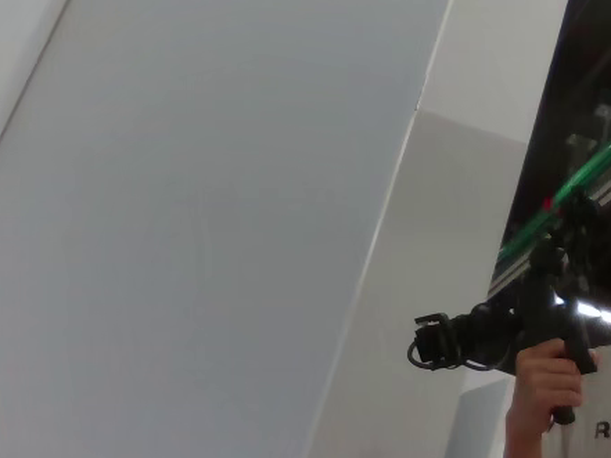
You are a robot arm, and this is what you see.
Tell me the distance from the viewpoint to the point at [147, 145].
Relative to the camera, the point at [147, 145] sits at a depth of 85.5 cm.
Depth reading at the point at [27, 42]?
Relative to the camera, the point at [27, 42] sits at a depth of 84.9 cm.
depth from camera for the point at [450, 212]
The scene depth at the point at [450, 212] is 203.1 cm.
